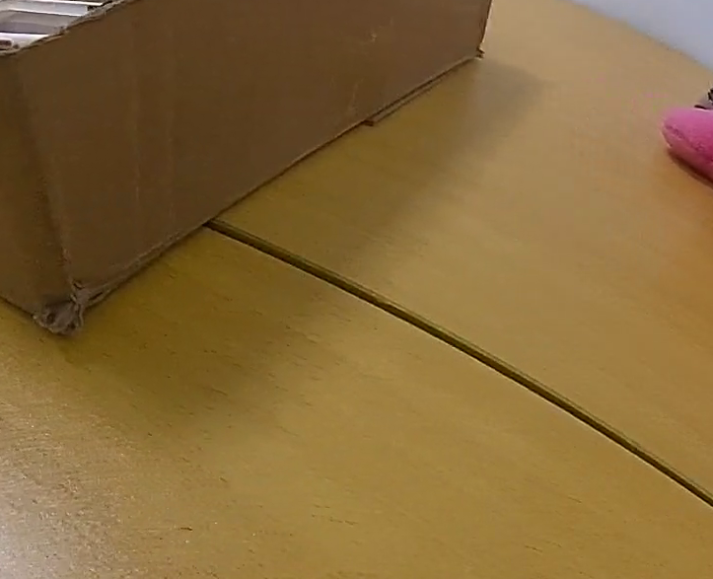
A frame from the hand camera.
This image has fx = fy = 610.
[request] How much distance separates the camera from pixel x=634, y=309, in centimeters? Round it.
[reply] around 22 cm
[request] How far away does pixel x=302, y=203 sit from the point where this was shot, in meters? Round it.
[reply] around 0.22 m
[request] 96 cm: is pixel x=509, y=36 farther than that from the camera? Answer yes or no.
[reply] no
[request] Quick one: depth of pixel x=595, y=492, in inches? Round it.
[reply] around 6 in
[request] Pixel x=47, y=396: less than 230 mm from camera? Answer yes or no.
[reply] yes
